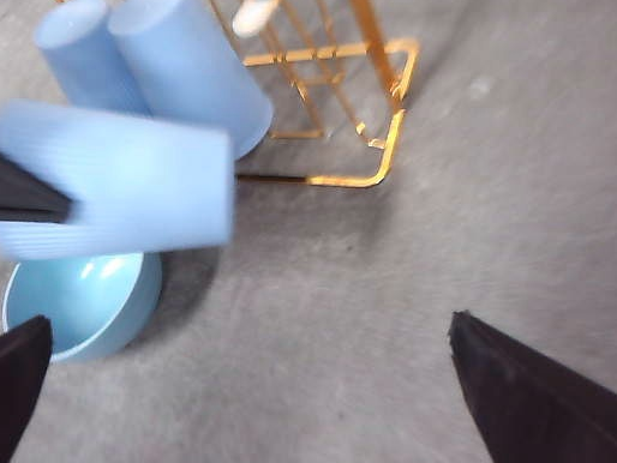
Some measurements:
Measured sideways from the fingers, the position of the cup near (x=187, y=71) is 3.9 cm left.
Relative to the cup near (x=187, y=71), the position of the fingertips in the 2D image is lower.
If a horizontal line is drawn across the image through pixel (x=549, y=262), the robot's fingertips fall below it.
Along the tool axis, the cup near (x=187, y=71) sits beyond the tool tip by 23.8 cm.
